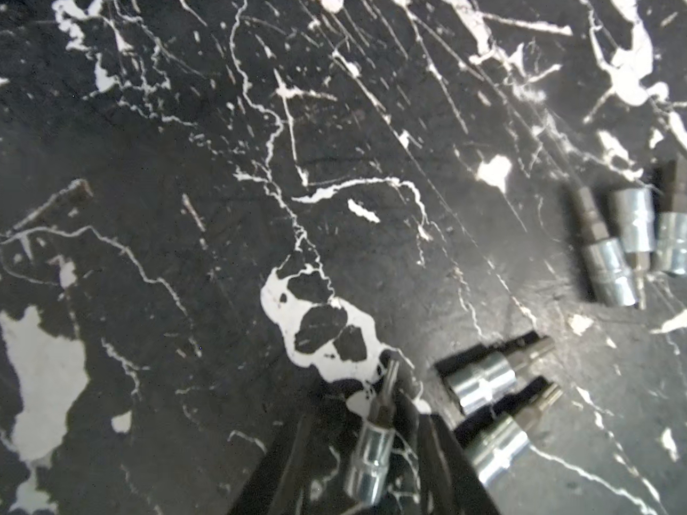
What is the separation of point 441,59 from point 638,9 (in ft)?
0.23

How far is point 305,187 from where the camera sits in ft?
0.36

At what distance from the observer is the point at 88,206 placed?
113mm

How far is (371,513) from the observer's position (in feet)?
0.35

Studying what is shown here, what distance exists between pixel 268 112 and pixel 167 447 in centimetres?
9.7

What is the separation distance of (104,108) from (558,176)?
0.14 metres

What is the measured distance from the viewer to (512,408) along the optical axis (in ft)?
0.35

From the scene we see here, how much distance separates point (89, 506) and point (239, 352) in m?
0.06

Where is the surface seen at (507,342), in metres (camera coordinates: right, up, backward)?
(0.050, -0.024, -0.107)

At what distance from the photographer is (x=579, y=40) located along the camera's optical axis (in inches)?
4.23

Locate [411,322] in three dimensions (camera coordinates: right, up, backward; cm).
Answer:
(2.1, -1.8, -10.8)

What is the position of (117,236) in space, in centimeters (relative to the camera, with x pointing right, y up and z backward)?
(-6.7, 0.6, -11.3)

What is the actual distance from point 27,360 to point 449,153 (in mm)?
138

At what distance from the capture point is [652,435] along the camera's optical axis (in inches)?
4.14

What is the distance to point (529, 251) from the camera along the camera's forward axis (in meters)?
0.11

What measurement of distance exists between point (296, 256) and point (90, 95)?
79 millimetres

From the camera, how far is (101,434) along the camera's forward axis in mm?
112

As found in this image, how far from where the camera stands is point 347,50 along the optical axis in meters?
0.11
